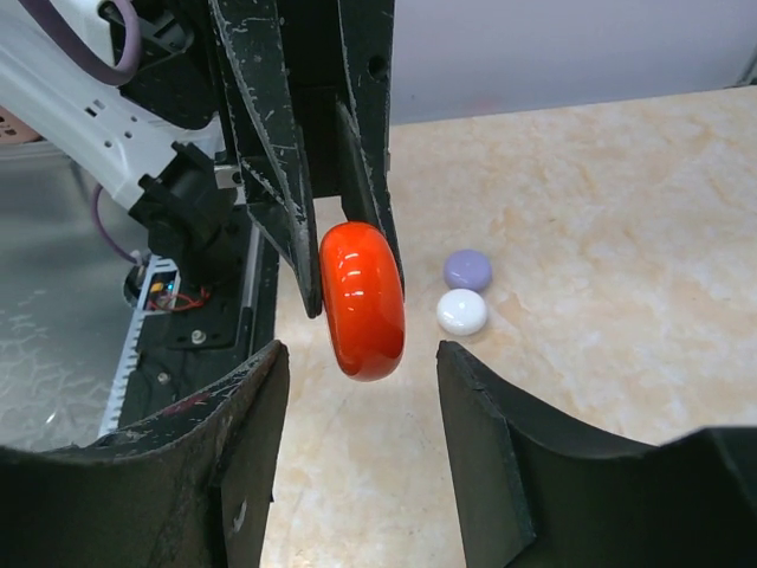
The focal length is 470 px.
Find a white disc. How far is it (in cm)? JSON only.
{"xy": [461, 308], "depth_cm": 44.5}
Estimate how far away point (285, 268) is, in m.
0.525
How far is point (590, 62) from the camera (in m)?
0.677
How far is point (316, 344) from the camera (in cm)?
46.2
